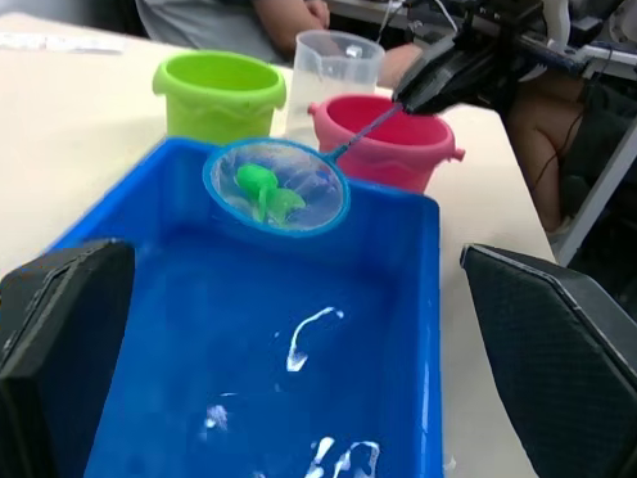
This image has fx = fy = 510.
Range to the cup seen at (330,64)?
[A] 19.9 inches [B] 10.1 inches [C] 39.4 inches
[A] 19.9 inches

At what distance from the camera does pixel (421,467) appear?
[A] 15.7 inches [B] 7.2 inches [C] 3.3 inches
[B] 7.2 inches

camera to pixel (527,208) distance pls
[A] 62.0 inches [B] 106.7 inches [C] 21.0 inches [D] 36.1 inches
[C] 21.0 inches

Figure out the depth difference between pixel (253,126) and the closer pixel (564,347)
[A] 7.6 inches [B] 14.7 inches
[B] 14.7 inches

Tell me whether pixel (510,190) is closer to the camera than pixel (170,247).
[A] Yes [B] No
[B] No

Quick one: depth of pixel (32,248)?
[A] 44.4 inches [B] 13.7 inches [C] 24.7 inches [D] 80.0 inches
[B] 13.7 inches

